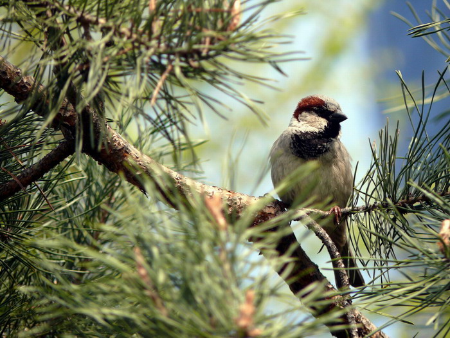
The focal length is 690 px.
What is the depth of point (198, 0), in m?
0.28
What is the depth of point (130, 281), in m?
0.26
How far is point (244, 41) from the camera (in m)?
0.28
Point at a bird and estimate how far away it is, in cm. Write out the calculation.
Location: (327, 173)
Edge pixels: (301, 100), (351, 285)
Apparent size = sqrt((351 - 301)**2 + (285 - 100)**2) = 192 px
Physical size ~ 13.5 cm
Depth = focal length * physical size / apparent size = 690 * 13.5 / 192 = 48.5 cm
